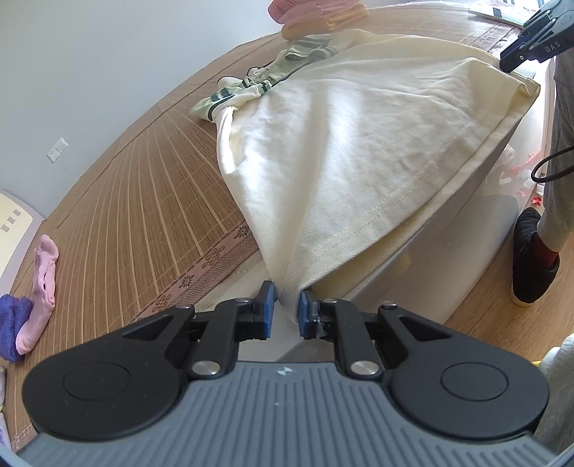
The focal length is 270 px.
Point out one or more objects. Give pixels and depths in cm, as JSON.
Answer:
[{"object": "green striped collar", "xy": [287, 61], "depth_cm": 42.3}, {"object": "bamboo mat", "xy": [126, 198], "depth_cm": 40.7}, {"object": "cream shirt", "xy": [359, 137], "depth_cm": 20.0}]

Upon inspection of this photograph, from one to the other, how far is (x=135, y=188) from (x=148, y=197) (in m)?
0.088

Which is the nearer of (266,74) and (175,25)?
(266,74)

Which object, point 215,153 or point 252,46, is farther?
point 252,46

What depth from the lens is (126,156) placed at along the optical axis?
2.187 feet

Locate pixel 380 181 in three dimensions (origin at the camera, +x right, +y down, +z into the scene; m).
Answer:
(0.064, -0.029, 0.173)

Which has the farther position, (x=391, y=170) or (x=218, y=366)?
(x=391, y=170)

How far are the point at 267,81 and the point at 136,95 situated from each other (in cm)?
154.3

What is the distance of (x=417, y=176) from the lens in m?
0.168

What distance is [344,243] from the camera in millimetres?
150

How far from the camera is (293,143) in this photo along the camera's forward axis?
0.240 meters

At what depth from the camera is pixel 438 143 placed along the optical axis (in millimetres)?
172

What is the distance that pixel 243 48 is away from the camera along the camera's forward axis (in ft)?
3.756

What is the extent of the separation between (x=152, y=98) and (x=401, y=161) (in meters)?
1.803

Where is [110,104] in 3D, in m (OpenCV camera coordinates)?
(-1.149, -0.788, 1.334)

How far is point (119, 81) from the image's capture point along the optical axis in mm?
1292

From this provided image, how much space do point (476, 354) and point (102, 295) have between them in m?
0.346

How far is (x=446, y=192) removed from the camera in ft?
0.521
